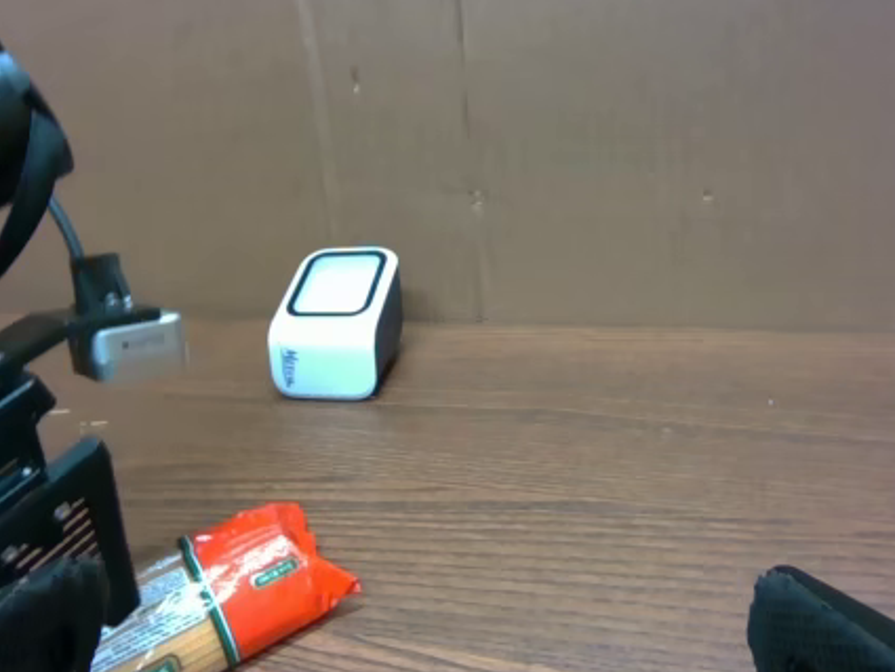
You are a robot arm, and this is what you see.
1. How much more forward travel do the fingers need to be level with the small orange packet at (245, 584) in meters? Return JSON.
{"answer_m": 0.173}
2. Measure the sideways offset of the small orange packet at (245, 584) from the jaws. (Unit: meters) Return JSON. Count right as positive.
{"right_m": -0.087}
